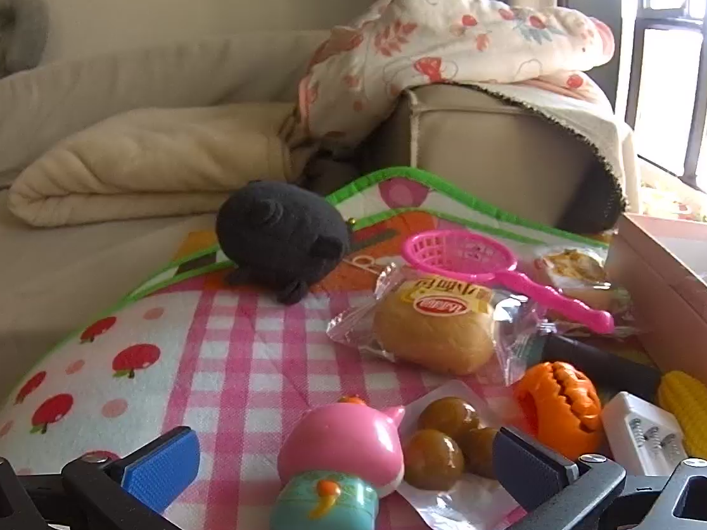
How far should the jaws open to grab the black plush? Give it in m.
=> 0.090 m.
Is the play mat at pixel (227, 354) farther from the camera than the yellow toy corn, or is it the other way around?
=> The play mat.
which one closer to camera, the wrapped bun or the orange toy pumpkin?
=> The orange toy pumpkin.
